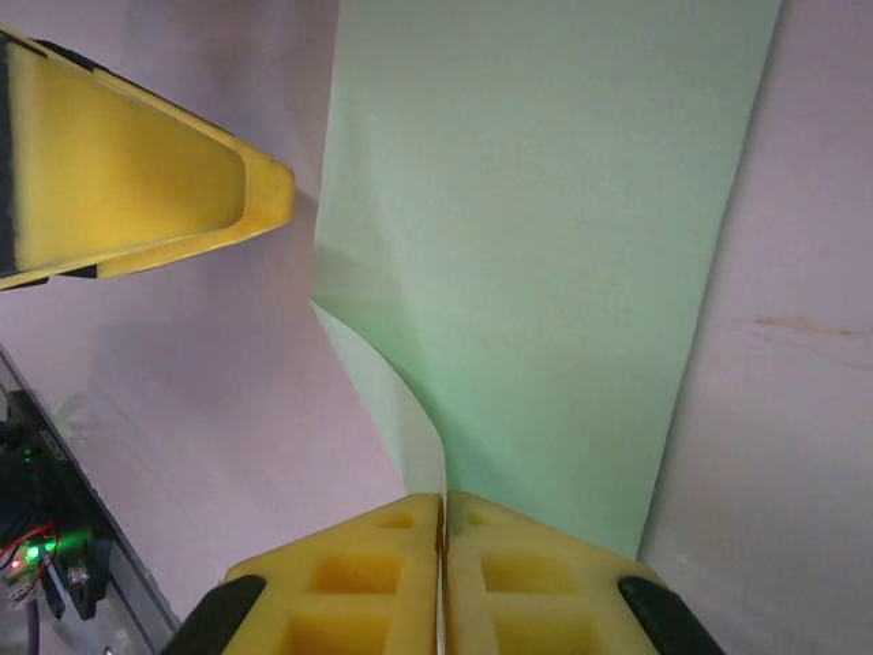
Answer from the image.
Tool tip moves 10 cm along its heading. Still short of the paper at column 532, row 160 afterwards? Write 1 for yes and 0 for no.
0

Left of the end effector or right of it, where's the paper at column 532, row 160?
right

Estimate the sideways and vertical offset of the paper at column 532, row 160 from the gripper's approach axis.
2.0 cm to the right and 5.2 cm up

